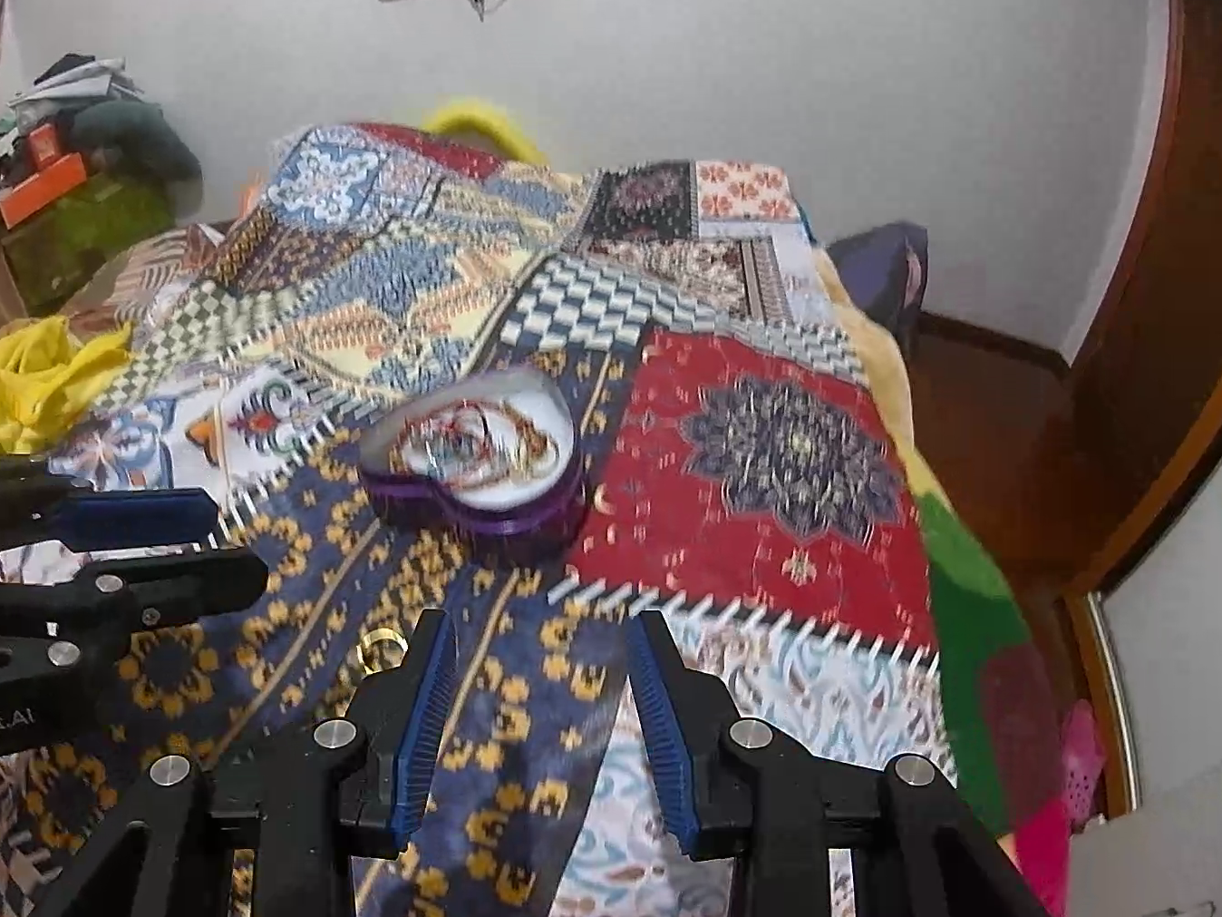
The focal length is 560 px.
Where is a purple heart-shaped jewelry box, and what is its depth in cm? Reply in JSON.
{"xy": [514, 522], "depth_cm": 20.1}
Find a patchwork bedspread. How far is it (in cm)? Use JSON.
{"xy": [806, 560], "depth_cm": 20.2}
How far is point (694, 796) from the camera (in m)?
0.068
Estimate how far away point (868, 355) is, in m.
0.430
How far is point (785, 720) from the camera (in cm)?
15.3
